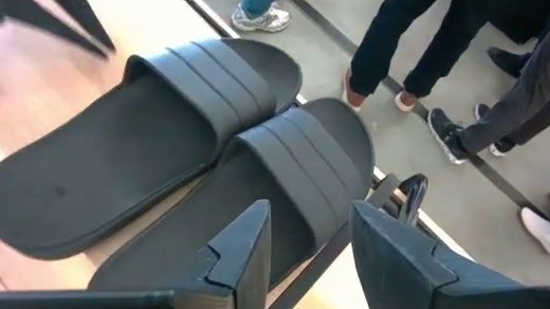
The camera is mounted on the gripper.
farther from lens, the spot at pixel column 346, row 275 or the spot at pixel column 508, row 262: The spot at pixel column 508, row 262
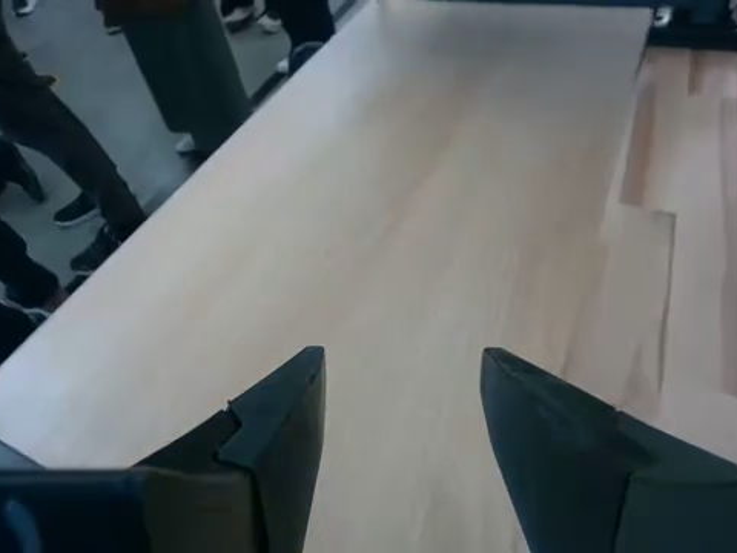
farther from lens, the spot at pixel column 281, row 135 or the spot at pixel column 722, row 198: The spot at pixel column 281, row 135
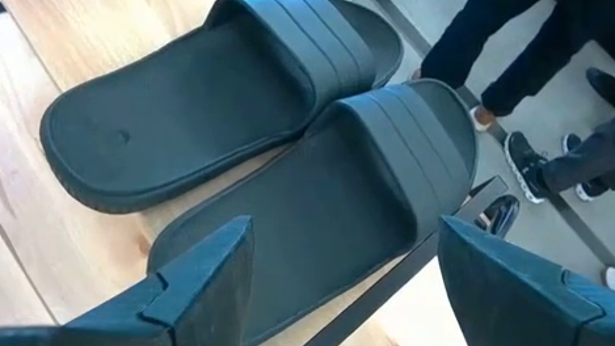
farther from lens, the spot at pixel column 456, row 144 or the spot at pixel column 396, row 235: The spot at pixel column 456, row 144
